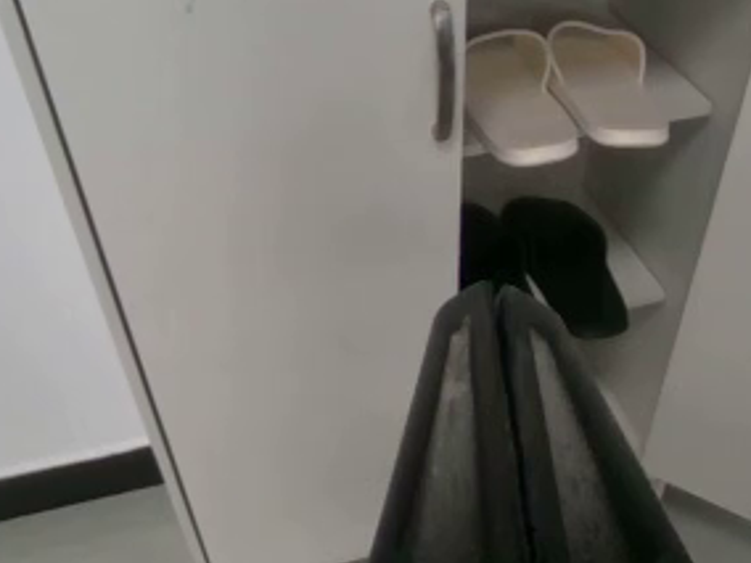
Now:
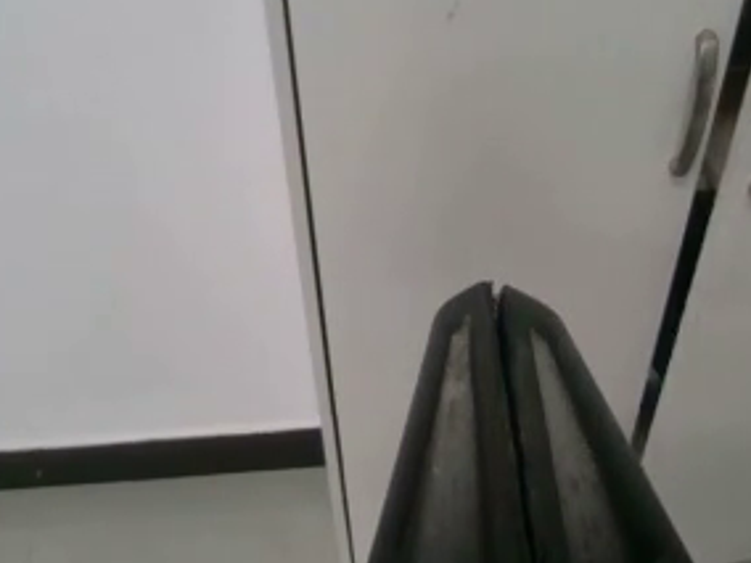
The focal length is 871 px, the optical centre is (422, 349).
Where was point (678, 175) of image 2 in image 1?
[441, 141]
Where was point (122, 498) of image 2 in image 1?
out of view
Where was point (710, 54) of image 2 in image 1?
[445, 23]
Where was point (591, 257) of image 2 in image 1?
[377, 231]
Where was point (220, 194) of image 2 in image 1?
[19, 218]
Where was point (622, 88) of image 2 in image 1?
[371, 64]
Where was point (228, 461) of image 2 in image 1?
[78, 491]
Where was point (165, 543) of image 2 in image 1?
out of view
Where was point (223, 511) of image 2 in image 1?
[79, 543]
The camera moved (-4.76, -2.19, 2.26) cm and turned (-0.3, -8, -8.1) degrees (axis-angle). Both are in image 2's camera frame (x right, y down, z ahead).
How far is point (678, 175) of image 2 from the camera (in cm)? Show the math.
Same point in image 1: (441, 141)
Lens distortion: small
Without the rotation = (441, 141) rotated by (0.3, 8, 8.1) degrees = (594, 146)
Parallax in x = 594 − 678 = -84 px
Pixels from centre = 594 − 422 = 172 px
Depth = (focal length × move right − pixels from centre × move ahead) ÷ parallax = (871 × (-4.76) − 172 × 2.26) ÷ (-84) = (-4145.96 − 388.72) ÷ (-84) = -4534.68 ÷ (-84) = 54.0 cm
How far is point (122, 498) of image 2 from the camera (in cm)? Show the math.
Same point in image 1: out of view, so can't triangulate
Estimated depth ≈ 111.0 cm
